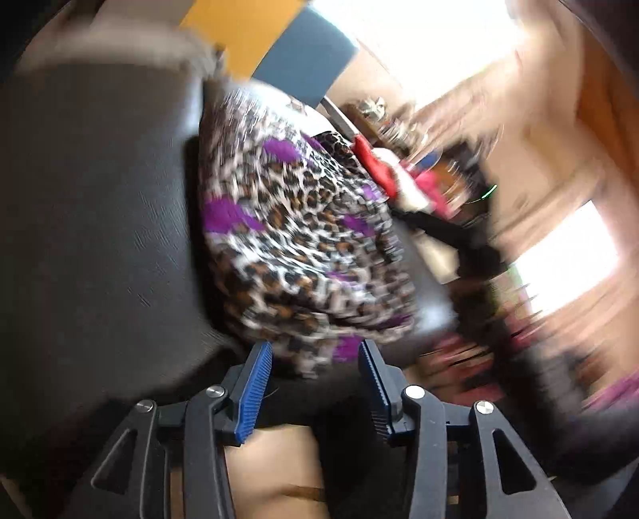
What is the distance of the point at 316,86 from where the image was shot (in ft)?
3.031

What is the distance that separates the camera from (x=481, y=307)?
0.755 feet

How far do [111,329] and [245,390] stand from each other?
0.087 meters

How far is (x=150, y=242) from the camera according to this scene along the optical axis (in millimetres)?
136

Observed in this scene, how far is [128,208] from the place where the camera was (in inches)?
5.27

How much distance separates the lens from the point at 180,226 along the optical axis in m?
0.156

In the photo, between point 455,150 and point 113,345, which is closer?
point 113,345

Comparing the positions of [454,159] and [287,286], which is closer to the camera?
[287,286]

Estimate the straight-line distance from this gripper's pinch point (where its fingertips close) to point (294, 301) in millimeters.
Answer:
25

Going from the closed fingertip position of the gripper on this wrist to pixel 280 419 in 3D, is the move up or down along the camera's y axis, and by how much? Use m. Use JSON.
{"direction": "down", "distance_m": 0.064}

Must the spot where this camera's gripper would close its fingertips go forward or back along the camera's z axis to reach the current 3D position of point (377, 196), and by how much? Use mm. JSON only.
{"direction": "forward", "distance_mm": 122}

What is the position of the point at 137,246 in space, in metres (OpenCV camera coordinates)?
(-0.113, -0.020, 0.129)

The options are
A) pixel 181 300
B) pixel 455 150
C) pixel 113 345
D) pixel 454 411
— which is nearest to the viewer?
pixel 454 411

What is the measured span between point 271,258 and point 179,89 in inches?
13.32

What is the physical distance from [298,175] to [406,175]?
538 millimetres

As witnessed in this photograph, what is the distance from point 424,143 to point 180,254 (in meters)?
1.858

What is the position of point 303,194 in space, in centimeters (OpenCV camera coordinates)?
(-0.9, -7.0, 20.2)

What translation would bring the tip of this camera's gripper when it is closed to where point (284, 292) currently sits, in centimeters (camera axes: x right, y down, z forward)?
(-1.5, -2.6, 0.3)

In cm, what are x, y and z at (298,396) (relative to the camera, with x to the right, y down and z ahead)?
(-1.1, 8.4, 15.9)

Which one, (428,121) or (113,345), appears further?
(428,121)

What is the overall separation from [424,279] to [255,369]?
42.2 centimetres

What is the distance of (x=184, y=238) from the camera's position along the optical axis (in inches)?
6.05

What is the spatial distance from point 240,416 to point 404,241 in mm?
473

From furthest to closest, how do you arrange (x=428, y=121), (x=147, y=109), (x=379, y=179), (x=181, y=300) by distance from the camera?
(x=428, y=121) → (x=379, y=179) → (x=147, y=109) → (x=181, y=300)

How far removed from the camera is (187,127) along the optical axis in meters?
0.213

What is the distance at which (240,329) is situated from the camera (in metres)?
0.138

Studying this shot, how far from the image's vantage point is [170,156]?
0.177m
